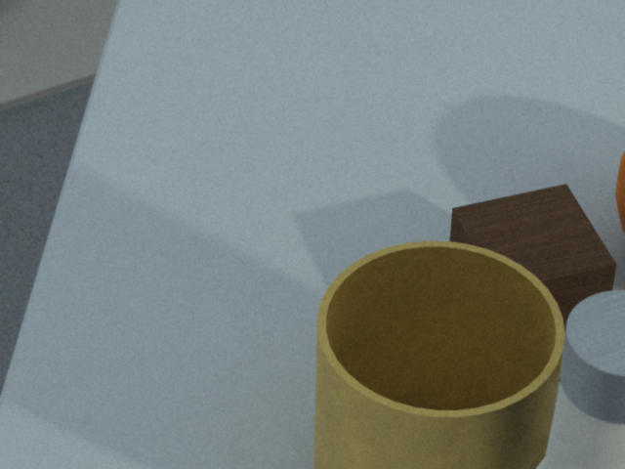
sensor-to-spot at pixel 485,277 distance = 771 millimeters
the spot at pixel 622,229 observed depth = 866 millimeters
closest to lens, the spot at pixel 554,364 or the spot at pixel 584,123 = The spot at pixel 554,364
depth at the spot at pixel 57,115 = 2210 millimeters
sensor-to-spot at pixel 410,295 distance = 782 millimeters
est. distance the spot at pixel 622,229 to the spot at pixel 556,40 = 157 millimeters
